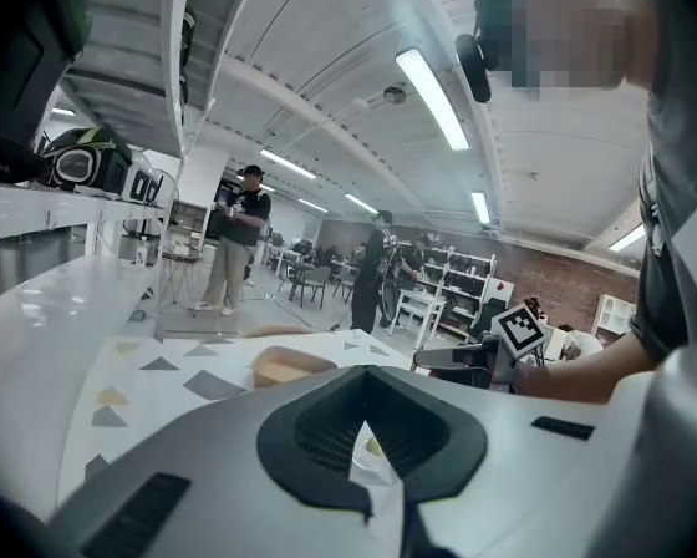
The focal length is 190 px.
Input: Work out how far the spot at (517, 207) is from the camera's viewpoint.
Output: 2.53 m
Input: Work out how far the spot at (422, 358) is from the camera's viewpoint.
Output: 0.27 m
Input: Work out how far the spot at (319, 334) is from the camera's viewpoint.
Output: 0.64 m
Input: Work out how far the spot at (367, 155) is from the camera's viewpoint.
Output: 2.79 m
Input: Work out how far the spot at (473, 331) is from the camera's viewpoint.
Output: 3.11 m
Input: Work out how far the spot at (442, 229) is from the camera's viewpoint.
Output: 4.14 m
